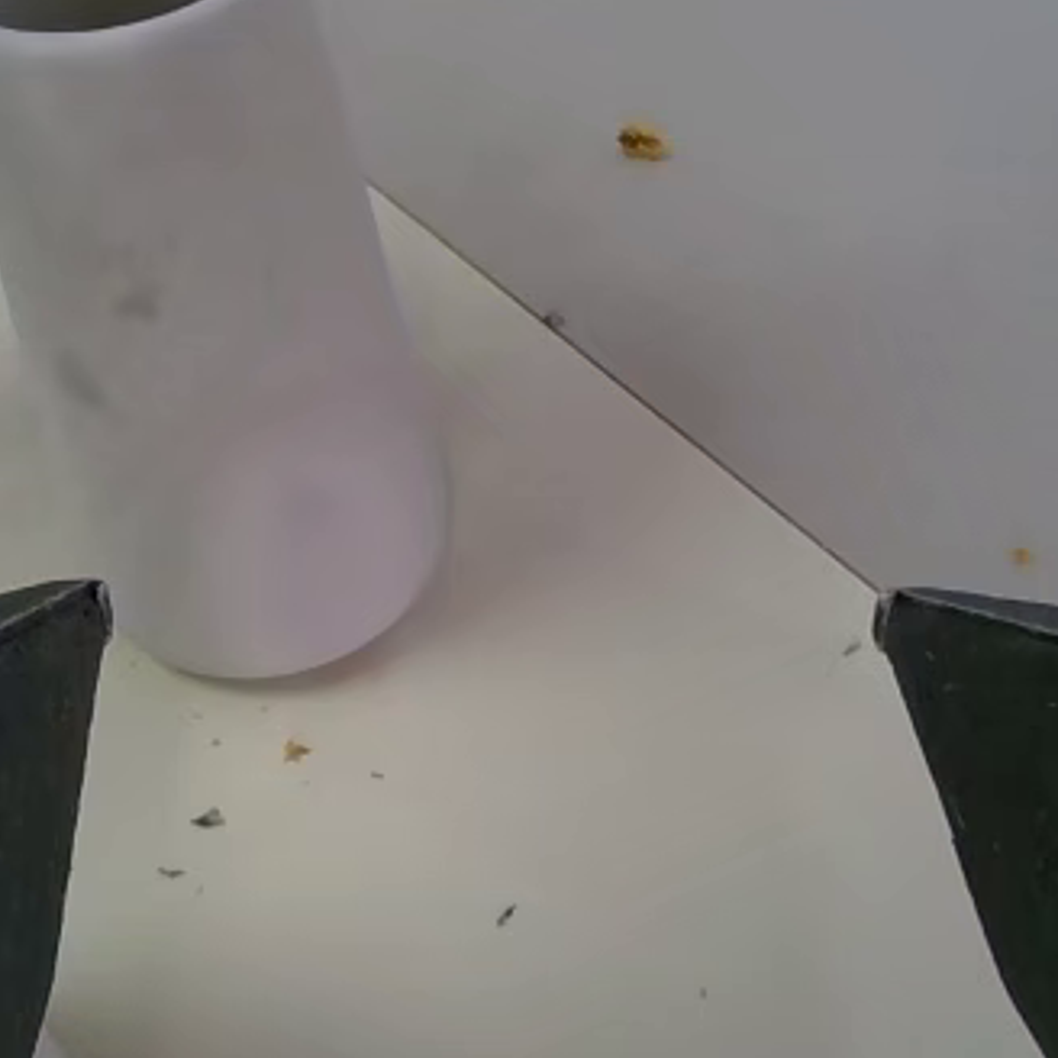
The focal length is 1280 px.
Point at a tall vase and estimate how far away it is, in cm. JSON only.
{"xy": [191, 285], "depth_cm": 20.5}
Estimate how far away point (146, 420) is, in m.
0.22
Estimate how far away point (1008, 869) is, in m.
0.08
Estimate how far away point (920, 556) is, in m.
0.28
